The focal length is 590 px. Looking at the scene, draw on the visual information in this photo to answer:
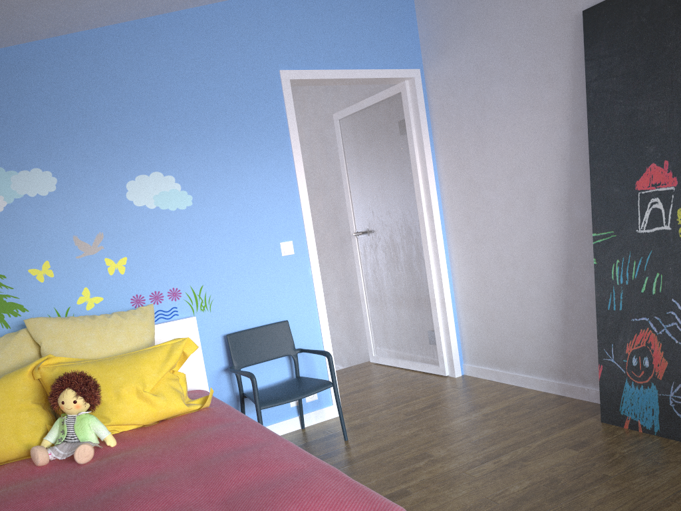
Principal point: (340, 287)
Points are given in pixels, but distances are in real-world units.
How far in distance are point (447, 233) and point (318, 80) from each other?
1333 millimetres

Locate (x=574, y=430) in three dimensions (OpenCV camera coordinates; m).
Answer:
(1.15, 0.70, 2.90)

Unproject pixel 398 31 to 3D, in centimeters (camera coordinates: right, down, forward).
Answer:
(38, -169, 388)

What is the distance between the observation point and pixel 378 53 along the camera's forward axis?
3.81m

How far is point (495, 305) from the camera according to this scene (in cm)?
380

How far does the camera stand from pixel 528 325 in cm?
358

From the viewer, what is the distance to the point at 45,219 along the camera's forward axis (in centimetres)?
290

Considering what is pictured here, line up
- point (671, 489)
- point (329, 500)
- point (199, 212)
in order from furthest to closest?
point (199, 212)
point (671, 489)
point (329, 500)

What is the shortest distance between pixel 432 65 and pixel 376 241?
135 centimetres

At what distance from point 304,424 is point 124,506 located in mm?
1963

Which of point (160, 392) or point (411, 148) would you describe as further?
point (411, 148)

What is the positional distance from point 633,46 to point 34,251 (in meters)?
2.96

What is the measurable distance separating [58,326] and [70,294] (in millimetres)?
325

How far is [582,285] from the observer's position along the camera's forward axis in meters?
3.18

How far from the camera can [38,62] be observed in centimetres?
287

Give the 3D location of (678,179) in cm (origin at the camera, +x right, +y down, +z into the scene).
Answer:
(144, -46, 251)

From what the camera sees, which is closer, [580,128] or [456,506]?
[456,506]

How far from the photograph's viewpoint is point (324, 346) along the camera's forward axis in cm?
363

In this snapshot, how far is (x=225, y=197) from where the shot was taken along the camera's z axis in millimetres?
3333

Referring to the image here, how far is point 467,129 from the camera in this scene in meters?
3.72

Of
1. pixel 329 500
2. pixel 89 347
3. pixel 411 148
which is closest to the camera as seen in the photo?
pixel 329 500

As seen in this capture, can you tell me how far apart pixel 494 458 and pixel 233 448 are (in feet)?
4.29

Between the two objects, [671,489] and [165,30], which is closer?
[671,489]
